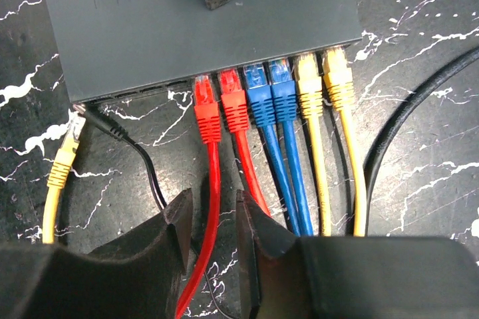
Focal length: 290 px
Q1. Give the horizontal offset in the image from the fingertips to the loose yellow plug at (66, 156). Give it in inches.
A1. left: 3.3

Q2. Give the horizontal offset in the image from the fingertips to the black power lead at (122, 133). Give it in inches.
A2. left: 2.2

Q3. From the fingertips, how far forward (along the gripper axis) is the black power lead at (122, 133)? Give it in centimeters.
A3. 4.3

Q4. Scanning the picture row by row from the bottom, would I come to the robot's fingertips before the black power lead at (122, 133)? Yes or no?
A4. Yes

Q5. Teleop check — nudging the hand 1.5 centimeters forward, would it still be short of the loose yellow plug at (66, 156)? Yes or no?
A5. Yes

